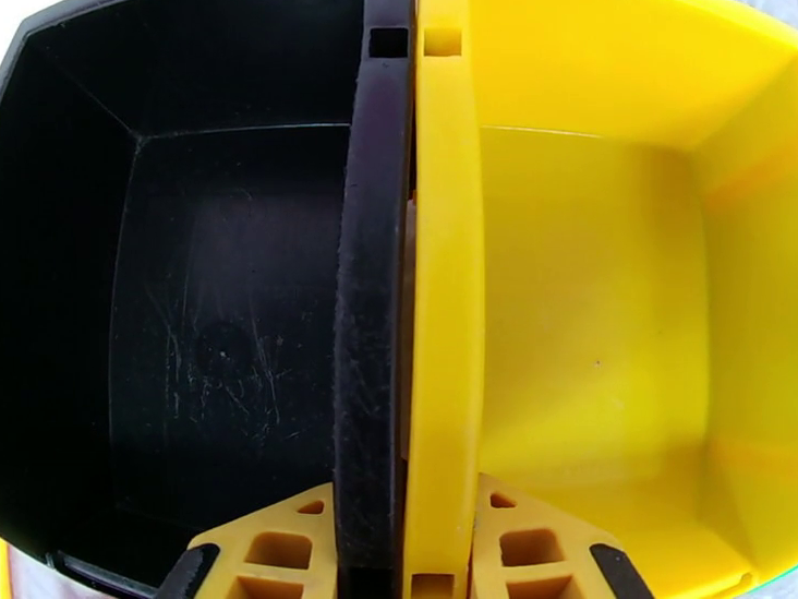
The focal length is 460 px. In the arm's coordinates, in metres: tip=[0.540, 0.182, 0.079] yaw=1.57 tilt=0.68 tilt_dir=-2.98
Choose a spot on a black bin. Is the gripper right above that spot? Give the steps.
Black bin: at (179, 224)
Spot straight below the gripper: (408, 499)
Gap right in the picture ~ -0.090 m
Gap up in the picture ~ 0.078 m
Picture right, in the arm's axes = (cos(yaw), sin(yaw)) = (cos(1.57), sin(1.57)) = (0.001, 1.000)
Picture up, in the arm's axes = (-sin(yaw), cos(yaw)) = (-1.000, 0.001)
Move = gap right * picture right + gap up * picture up = -0.090 * (0.001, 1.000) + 0.078 * (-1.000, 0.001) = (-0.078, -0.090) m
Goal = tip + move = (0.540, 0.182) + (-0.078, -0.090) = (0.462, 0.092) m
Distance to move = sqrt((-0.078)**2 + (-0.090)**2) = 0.119 m
Lined up (within 0.02 m)? 0.119 >= 0.02, so no
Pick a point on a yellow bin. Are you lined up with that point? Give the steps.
Yellow bin: at (618, 323)
Spot straight below the gripper: (408, 499)
Gap right in the picture ~ 0.067 m
Gap up in the picture ~ 0.040 m
Picture right, in the arm's axes = (cos(yaw), sin(yaw)) = (cos(1.57), sin(1.57)) = (0.001, 1.000)
Picture up, in the arm's axes = (-sin(yaw), cos(yaw)) = (-1.000, 0.001)
Move = gap right * picture right + gap up * picture up = 0.067 * (0.001, 1.000) + 0.040 * (-1.000, 0.001) = (-0.040, 0.067) m
Goal = tip + move = (0.540, 0.182) + (-0.040, 0.067) = (0.500, 0.249) m
Distance to move = sqrt((-0.040)**2 + 0.067**2) = 0.078 m
Lined up (within 0.02 m)? 0.078 >= 0.02, so no
